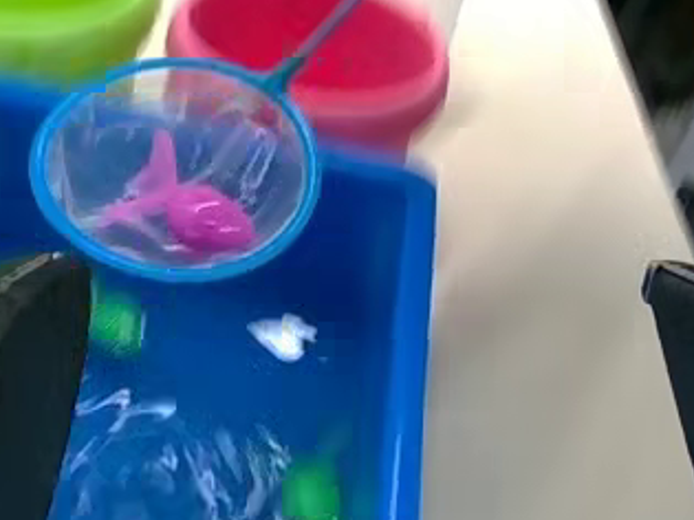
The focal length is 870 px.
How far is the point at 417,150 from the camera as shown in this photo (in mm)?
406

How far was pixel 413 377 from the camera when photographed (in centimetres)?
21.3

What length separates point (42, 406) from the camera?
3.13 inches

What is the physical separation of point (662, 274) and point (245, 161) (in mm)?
149

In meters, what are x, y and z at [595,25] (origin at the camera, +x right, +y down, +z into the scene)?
(0.153, -0.145, 0.532)

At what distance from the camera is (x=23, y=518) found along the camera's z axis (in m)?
0.075

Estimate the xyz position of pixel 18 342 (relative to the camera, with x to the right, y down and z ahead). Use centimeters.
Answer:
(-2.7, 0.7, 7.2)

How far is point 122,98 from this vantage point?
0.226 meters

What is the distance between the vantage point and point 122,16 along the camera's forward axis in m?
0.302

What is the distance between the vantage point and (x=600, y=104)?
458 millimetres

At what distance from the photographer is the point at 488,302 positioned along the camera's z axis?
1.182 ft

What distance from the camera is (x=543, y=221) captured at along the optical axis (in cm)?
41.0

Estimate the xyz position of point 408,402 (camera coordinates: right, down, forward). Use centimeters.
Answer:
(1.4, 3.4, 20.8)
